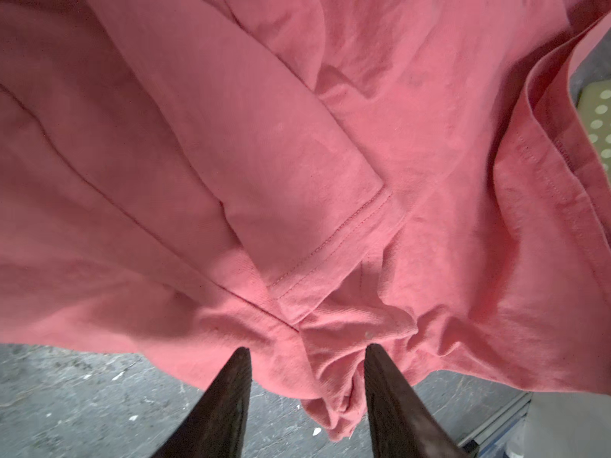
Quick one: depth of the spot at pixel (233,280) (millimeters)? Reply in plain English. Seen from the camera, the spot at pixel (233,280) lies at a depth of 124 mm.
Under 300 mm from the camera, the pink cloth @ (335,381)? Yes.
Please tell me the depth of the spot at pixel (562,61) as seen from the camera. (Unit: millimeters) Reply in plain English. Looking through the camera, the spot at pixel (562,61) is about 189 mm away.
